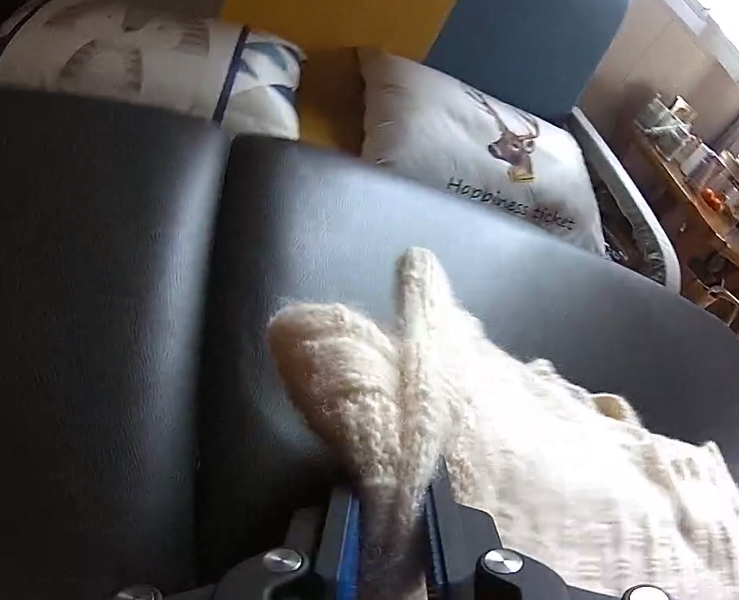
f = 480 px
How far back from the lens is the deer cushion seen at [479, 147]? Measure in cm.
74.5

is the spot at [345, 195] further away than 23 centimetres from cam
Yes

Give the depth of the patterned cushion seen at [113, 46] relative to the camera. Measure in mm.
488

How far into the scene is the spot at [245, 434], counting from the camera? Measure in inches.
8.8

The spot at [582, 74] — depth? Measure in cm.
90.3

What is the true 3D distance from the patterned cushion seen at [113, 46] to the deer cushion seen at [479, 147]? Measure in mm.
569

